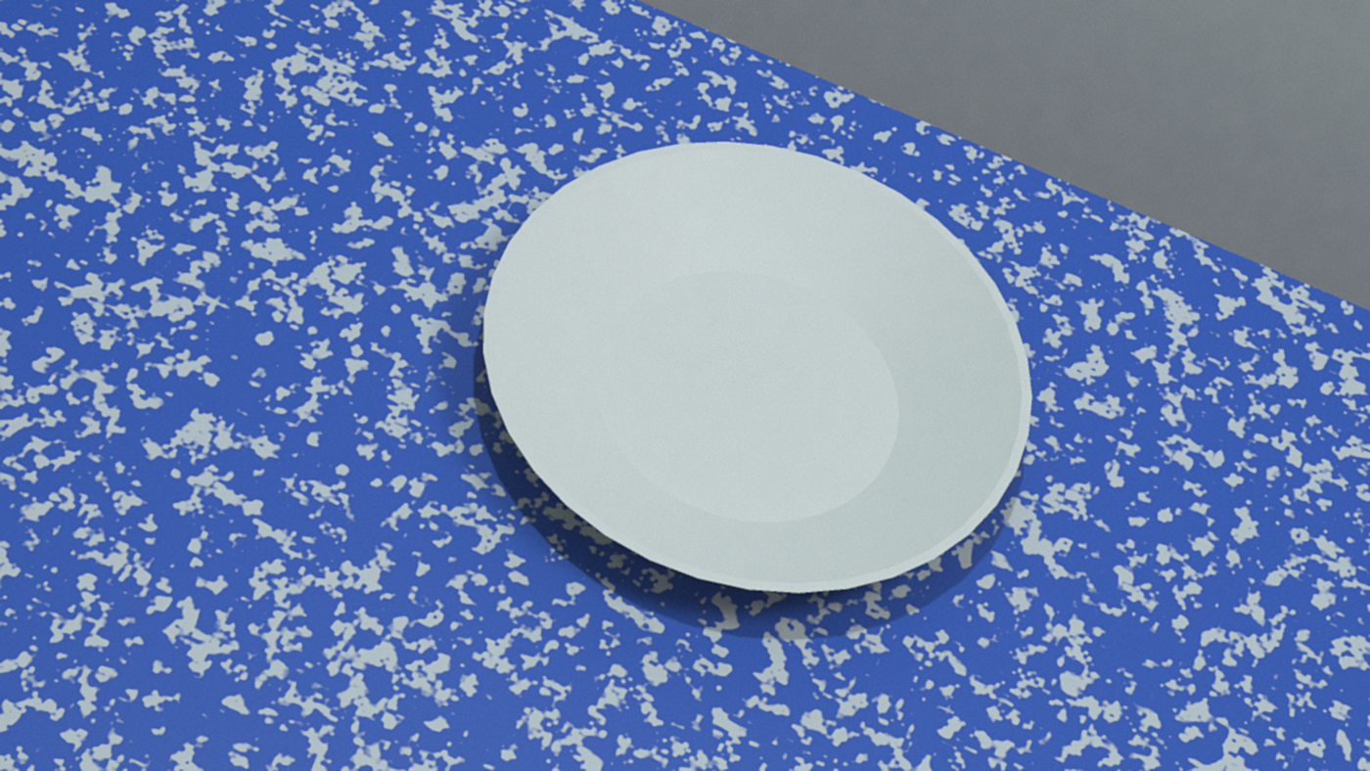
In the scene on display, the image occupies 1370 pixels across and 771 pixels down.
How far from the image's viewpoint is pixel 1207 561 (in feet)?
2.979

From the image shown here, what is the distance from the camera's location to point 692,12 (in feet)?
3.920

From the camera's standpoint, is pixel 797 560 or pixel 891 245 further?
pixel 891 245

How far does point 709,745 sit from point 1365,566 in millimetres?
214

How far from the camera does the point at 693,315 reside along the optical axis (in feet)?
3.030

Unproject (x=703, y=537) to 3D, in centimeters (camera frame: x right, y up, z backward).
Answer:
(0.5, -4.3, -86.8)

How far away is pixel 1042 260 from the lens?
3.169ft

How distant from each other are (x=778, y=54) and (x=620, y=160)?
27.6 centimetres

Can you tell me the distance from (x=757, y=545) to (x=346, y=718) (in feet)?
0.417

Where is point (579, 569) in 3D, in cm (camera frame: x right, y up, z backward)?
(-3.0, -5.2, -86.8)

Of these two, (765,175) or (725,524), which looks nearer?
(725,524)

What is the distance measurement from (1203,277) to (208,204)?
0.310 m

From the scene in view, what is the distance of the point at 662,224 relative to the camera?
932 millimetres

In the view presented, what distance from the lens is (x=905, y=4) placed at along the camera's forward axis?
114.9cm

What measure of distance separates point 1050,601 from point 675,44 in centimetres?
22.7

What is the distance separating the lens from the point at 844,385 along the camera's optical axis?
91.8cm

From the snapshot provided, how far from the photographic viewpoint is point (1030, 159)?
1.183m

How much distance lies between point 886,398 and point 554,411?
0.338 ft

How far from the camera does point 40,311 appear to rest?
88.8 centimetres

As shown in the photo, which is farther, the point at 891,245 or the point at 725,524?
the point at 891,245

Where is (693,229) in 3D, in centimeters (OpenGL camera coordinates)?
(0.3, 4.7, -93.5)
